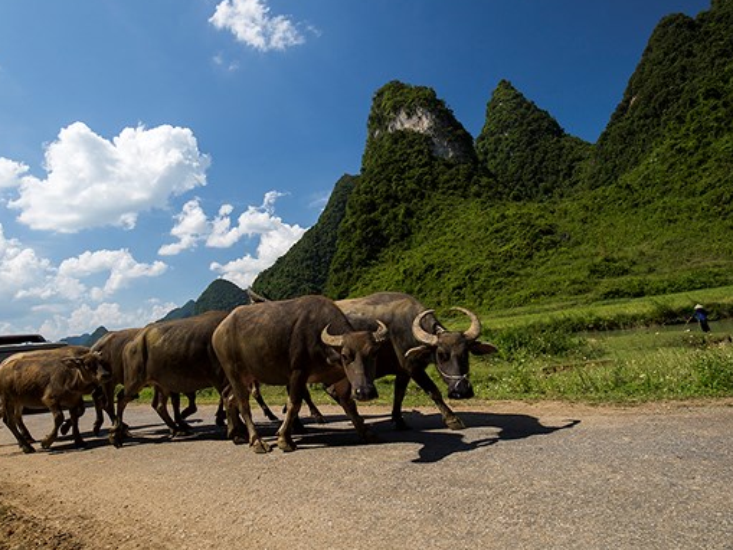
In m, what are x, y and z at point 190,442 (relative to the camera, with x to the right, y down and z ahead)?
(-2.97, 2.81, 8.43)

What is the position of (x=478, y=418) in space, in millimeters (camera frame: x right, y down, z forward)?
(1775, 2298, 8511)

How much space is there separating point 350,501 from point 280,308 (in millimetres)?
3555

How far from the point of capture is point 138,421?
40.0 ft

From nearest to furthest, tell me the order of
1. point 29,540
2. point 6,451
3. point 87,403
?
point 29,540 → point 6,451 → point 87,403

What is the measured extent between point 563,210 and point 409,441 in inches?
2991

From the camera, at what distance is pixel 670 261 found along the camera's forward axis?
51.3 meters

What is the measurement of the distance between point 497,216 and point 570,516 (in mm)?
78439

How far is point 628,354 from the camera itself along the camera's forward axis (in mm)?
18181

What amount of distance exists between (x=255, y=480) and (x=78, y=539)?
1.82 metres

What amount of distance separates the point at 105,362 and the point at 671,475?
347 inches

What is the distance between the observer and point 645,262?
52969mm

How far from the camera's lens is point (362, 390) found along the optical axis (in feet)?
20.3

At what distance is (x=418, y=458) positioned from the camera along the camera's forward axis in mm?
5873

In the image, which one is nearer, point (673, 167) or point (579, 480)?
point (579, 480)

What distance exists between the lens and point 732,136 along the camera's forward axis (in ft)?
219

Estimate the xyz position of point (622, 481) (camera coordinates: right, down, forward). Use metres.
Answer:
(2.10, 1.71, 4.51)

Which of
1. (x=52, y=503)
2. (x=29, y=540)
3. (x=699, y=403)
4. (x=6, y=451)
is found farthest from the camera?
(x=6, y=451)

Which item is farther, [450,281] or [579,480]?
[450,281]

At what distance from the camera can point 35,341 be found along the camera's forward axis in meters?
13.1

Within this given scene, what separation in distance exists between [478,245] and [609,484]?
7192 centimetres

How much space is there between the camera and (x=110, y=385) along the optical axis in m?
9.73

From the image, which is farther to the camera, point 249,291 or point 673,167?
point 673,167
